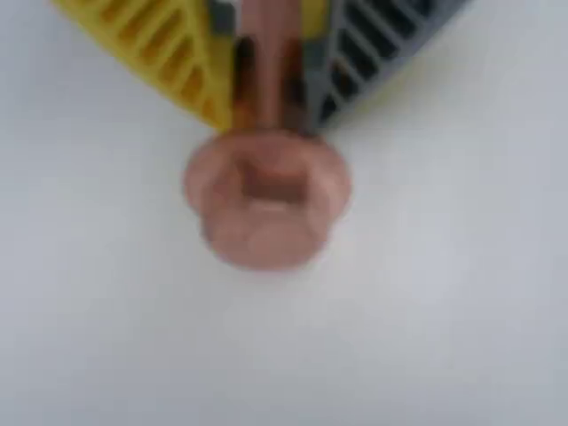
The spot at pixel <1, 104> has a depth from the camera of 11 cm.
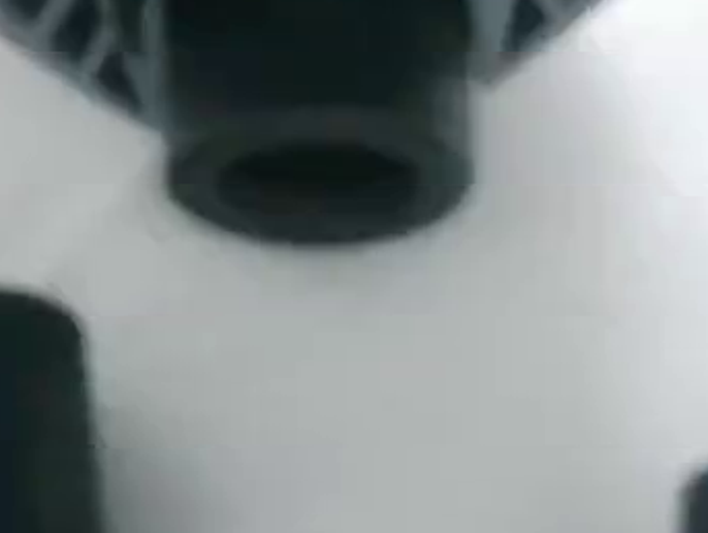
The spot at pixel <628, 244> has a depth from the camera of 12 cm.
